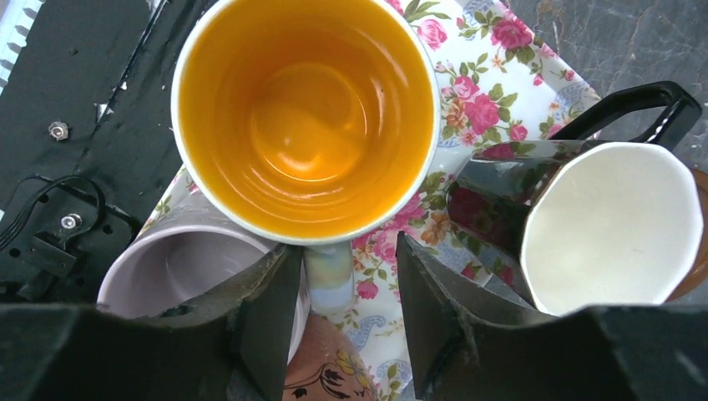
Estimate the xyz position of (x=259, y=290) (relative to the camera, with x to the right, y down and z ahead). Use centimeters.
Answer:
(-2.2, 2.1, 8.7)

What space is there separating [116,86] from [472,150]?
9.14 inches

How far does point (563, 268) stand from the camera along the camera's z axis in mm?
159

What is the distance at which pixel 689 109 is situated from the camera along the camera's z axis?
16.1 centimetres

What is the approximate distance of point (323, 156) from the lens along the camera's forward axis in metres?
0.159

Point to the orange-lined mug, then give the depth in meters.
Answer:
(305, 117), 0.157 meters

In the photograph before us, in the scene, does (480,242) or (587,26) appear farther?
(587,26)

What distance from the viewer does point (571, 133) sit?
0.203 meters

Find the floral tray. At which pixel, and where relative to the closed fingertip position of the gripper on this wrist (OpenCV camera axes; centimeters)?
(518, 75), offset (11.5, -10.3, 9.6)

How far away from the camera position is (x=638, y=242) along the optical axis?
6.32 inches

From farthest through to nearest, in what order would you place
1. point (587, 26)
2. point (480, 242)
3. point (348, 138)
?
point (587, 26) > point (480, 242) > point (348, 138)

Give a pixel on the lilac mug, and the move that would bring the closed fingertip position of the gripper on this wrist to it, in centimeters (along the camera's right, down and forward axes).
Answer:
(171, 267), offset (-11.6, 2.6, 8.5)

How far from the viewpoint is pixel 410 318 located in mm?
116

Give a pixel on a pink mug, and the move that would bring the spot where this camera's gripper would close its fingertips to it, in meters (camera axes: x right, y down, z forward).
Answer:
(321, 371), offset (-0.014, 0.068, 0.030)

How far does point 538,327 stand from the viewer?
42mm

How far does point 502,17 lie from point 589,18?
71 millimetres

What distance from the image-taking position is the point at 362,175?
152 millimetres

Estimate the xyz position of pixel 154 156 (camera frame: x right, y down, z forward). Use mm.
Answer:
(-126, -29, 228)

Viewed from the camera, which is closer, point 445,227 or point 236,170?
point 236,170

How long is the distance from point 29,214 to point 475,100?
0.966 feet

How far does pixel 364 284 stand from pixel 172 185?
0.474 feet
